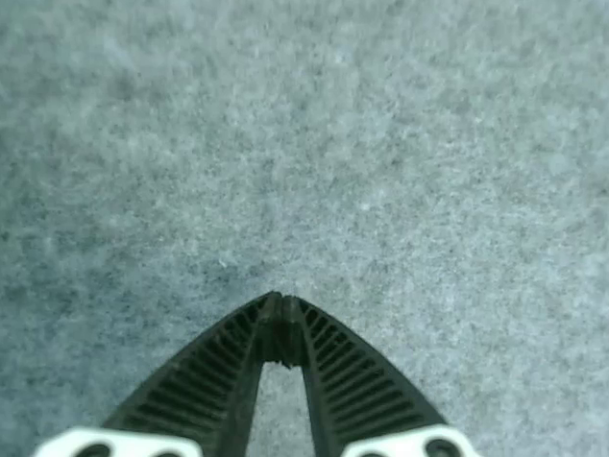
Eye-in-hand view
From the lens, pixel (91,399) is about 13 cm away.
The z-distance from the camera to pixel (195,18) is 14 cm.
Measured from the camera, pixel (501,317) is 14 cm away.
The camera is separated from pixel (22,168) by 13 cm.
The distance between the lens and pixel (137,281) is 13 cm.
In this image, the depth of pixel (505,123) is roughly 15 cm.
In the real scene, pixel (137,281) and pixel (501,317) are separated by 12 cm, point to point.
